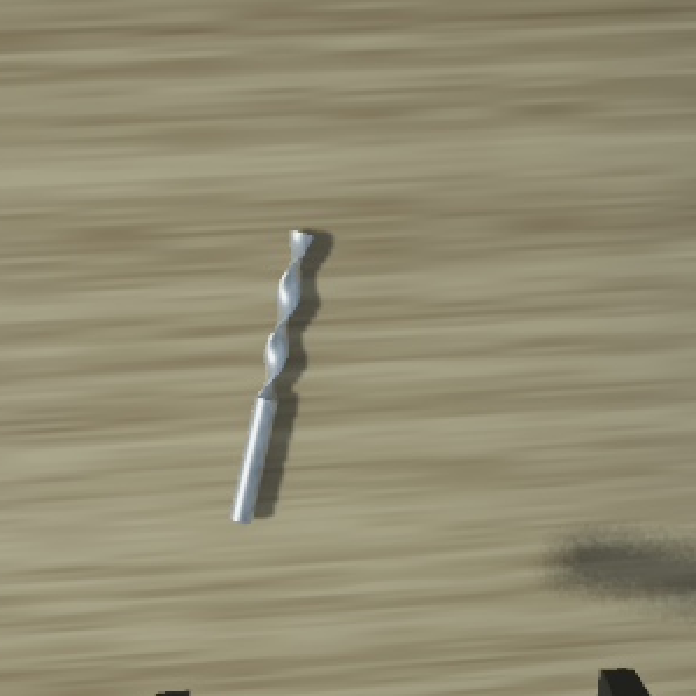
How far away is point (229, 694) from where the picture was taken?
224mm

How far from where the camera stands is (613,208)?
219 mm

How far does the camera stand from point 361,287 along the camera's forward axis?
21.7 centimetres

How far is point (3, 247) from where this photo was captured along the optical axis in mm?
213

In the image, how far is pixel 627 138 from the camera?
217mm
